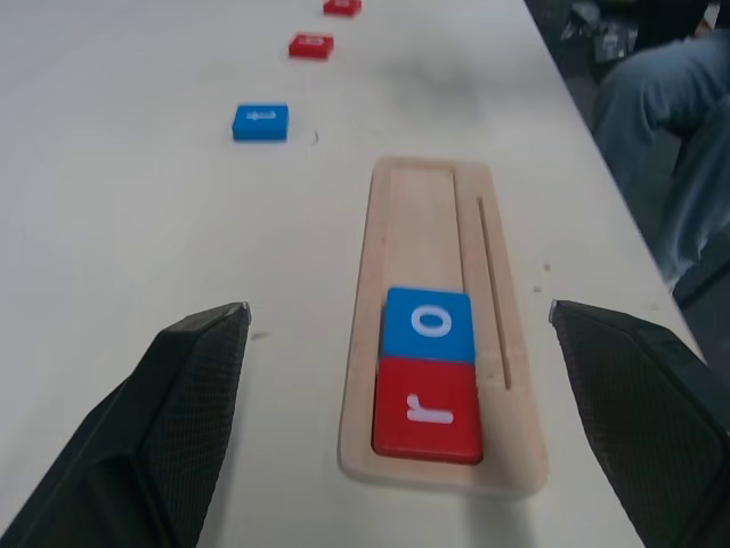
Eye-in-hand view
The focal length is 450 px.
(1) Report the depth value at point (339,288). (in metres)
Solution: 0.187 m
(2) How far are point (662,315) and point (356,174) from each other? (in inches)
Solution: 6.1 in
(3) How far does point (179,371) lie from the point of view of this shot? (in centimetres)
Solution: 6.9 cm
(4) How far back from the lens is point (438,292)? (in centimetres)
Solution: 16.7 cm
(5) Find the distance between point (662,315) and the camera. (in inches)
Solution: 7.0 in
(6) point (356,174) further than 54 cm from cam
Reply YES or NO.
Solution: NO
